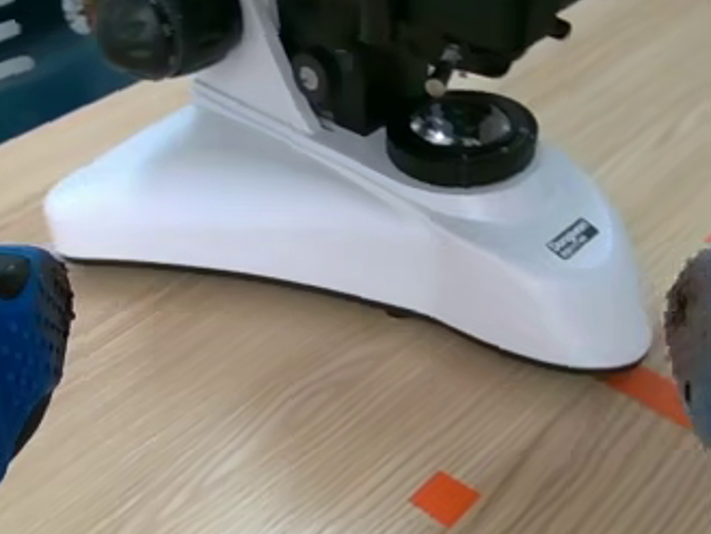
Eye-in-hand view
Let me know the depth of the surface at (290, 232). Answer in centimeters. About 38.2 cm.
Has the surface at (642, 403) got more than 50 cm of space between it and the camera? No.
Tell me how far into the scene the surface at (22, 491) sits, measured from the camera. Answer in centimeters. About 32.9 cm.
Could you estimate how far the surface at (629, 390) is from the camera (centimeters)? About 36.1 cm.
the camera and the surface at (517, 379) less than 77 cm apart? Yes.
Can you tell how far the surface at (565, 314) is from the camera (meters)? About 0.344 m.
